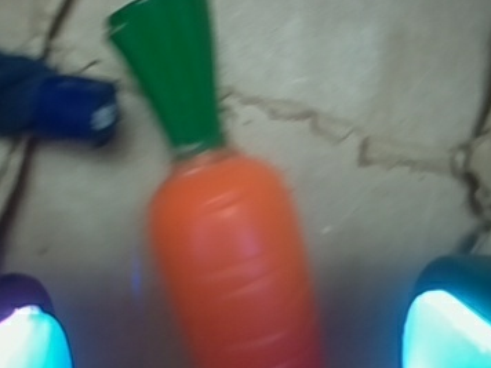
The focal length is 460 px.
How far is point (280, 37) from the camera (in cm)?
10.4
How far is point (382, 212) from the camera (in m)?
0.103
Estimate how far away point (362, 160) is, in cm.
10.3
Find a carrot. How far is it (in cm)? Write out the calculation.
Position in the image: (224, 226)
Edge pixels: (153, 252), (294, 214)
Size in the image = sqrt((294 - 153)^2 + (252 - 214)^2) = 146 px
Real size ≈ 2.9 cm
Depth = focal length * real size / size in the image = 460 * 2.9 / 146 = 9.1 cm
